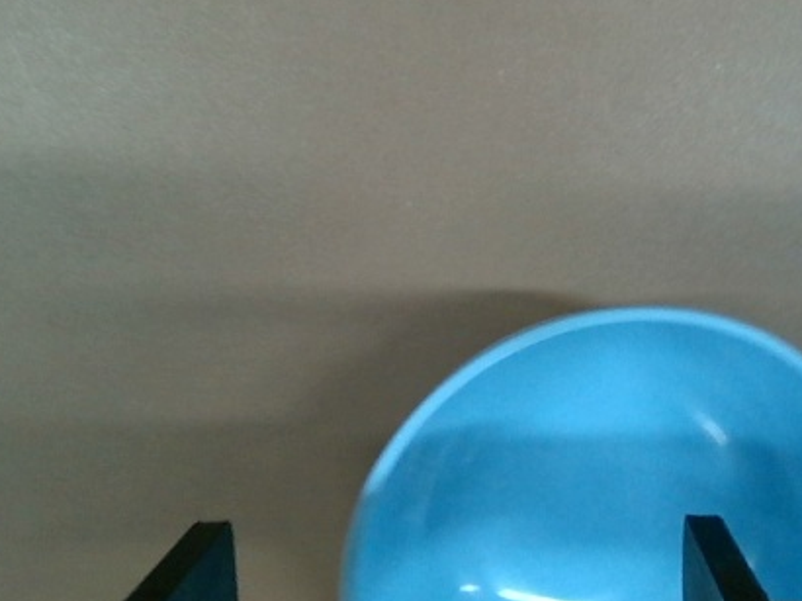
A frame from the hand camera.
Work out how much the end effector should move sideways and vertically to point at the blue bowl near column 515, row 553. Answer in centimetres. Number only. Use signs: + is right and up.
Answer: 1.2, -2.9
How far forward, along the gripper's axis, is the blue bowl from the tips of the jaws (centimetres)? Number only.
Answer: 4.8
